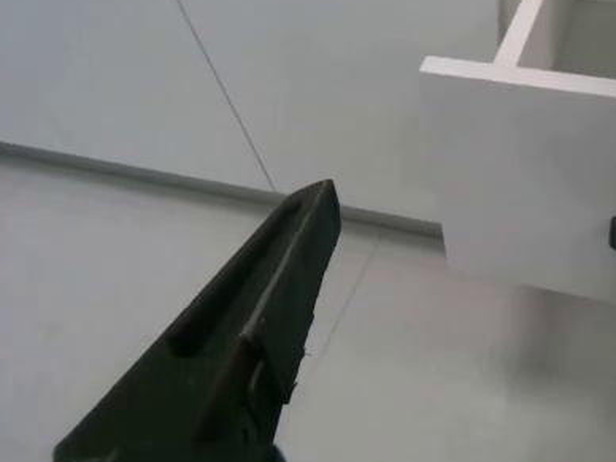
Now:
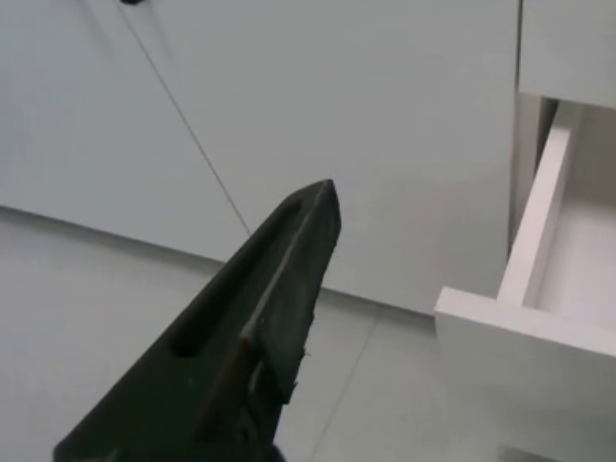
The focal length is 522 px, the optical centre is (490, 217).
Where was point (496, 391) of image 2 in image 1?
[484, 186]
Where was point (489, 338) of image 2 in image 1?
[472, 101]
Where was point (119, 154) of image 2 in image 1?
[123, 61]
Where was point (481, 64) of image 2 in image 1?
out of view
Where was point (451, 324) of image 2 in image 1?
[434, 88]
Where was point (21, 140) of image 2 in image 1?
[28, 56]
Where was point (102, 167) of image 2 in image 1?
[107, 79]
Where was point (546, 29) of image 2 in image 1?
out of view
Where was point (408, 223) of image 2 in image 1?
[403, 106]
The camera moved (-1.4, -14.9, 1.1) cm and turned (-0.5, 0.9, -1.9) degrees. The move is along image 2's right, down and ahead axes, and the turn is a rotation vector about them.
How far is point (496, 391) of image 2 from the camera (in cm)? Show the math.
In image 1: (484, 186)
Lens distortion: small
Without the rotation = (484, 186) rotated by (0.5, -0.9, 1.9) degrees = (477, 181)
Parallax in y = 181 - 391 = -210 px
Pixels from centre = 181 - 217 = -36 px
Depth = (focal length · move down - pixels from centre · move ahead) / parallax = (522 · (-14.9) - (-36) · 1.1) / (-210) = (-7777.8 - (-39.6)) / (-210) = -7738.2 / (-210) = 36.8 cm
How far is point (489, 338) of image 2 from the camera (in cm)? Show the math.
In image 1: (472, 101)
Lens distortion: small
Without the rotation = (472, 101) rotated by (0.5, -0.9, 1.9) degrees = (468, 95)
Parallax in y = 95 - 338 = -243 px
Pixels from centre = 95 - 217 = -122 px
Depth = (focal length · move down - pixels from centre · move ahead) / parallax = (522 · (-14.9) - (-122) · 1.1) / (-243) = (-7777.8 - (-134.2)) / (-243) = -7643.6 / (-243) = 31.5 cm
